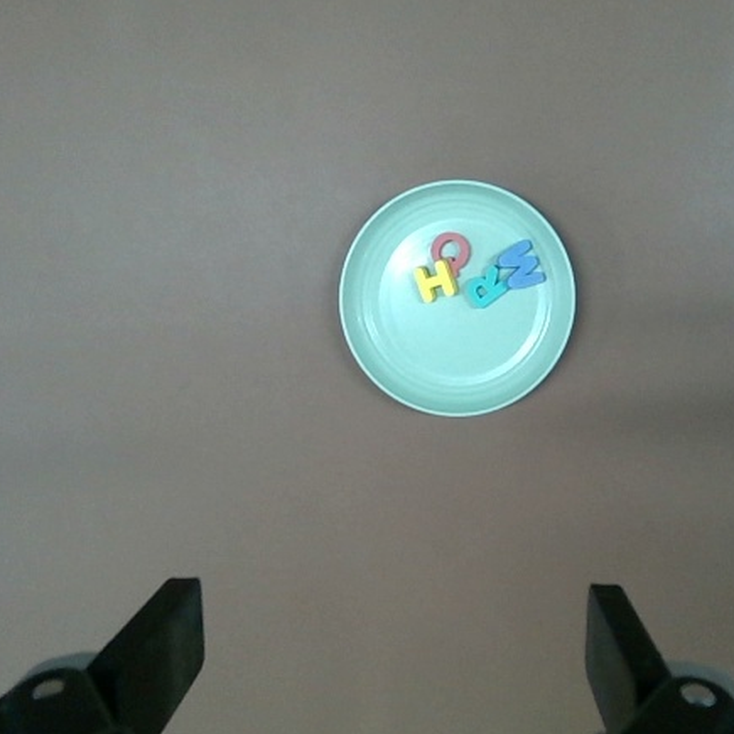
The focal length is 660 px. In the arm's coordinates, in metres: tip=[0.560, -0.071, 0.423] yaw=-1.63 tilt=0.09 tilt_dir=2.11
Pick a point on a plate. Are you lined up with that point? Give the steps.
Plate: at (463, 350)
Spot straight below the gripper: (460, 374)
Error right in the picture ≈ 0.002 m
Error up in the picture ≈ 0.021 m
Picture right, in the arm's axes = (cos(yaw), sin(yaw)) = (cos(-1.63), sin(-1.63)) = (-0.059, -0.998)
Picture up, in the arm's axes = (-sin(yaw), cos(yaw)) = (0.998, -0.059)
Move = error right × picture right + error up × picture up = 0.002 × (-0.059, -0.998) + 0.021 × (0.998, -0.059) = (0.021, -0.003) m
Goal = tip + move = (0.560, -0.071) + (0.021, -0.003) = (0.581, -0.074) m
Length of the move = √(0.021² + (-0.003)²) = 0.021 m
Lined up (within 0.02 m)? 0.021 ≥ 0.02, so no
